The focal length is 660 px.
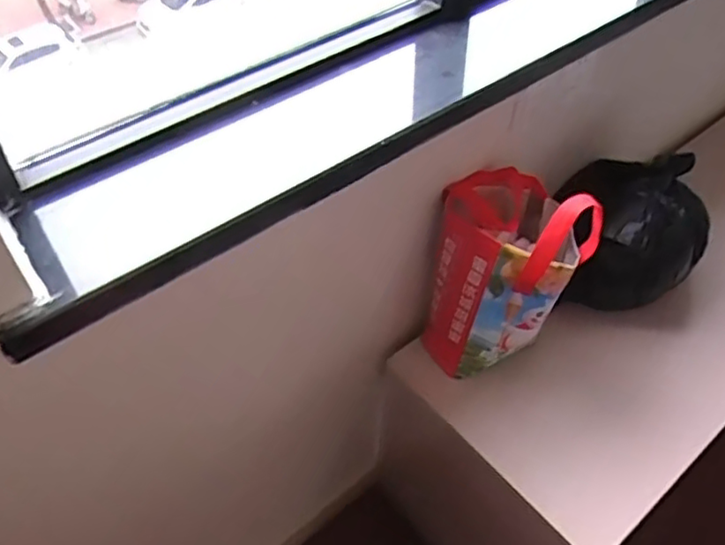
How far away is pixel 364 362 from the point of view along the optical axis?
3.549ft

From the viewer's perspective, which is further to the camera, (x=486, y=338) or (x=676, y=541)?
(x=676, y=541)

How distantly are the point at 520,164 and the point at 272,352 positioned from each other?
20.49 inches

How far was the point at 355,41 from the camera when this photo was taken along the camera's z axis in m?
0.747

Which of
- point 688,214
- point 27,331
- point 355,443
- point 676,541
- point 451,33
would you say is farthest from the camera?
point 676,541

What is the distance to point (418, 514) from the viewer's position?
1.194m

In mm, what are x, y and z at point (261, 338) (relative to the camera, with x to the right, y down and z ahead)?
(-165, 108, 1081)

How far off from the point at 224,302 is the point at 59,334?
1.713 ft

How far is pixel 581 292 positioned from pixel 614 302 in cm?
5.5

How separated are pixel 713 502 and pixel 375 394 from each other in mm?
755

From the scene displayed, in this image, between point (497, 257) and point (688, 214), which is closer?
point (497, 257)

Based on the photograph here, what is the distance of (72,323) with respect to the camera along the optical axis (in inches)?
21.06

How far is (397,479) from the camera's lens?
1.195 meters

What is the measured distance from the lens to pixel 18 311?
51.9 centimetres

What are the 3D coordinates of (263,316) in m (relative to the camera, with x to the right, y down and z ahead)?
(-0.159, 0.070, 1.061)

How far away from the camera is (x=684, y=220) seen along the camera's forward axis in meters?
0.960

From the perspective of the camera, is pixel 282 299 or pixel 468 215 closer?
pixel 468 215

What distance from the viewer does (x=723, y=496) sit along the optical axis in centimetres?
132.0

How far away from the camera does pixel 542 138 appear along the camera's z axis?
102.0cm

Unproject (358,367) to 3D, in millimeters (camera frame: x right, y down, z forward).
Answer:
(-6, 156, 1087)

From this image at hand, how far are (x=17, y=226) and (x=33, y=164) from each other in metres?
0.071

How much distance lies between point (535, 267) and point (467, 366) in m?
0.224

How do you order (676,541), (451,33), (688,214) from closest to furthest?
(451,33) < (688,214) < (676,541)
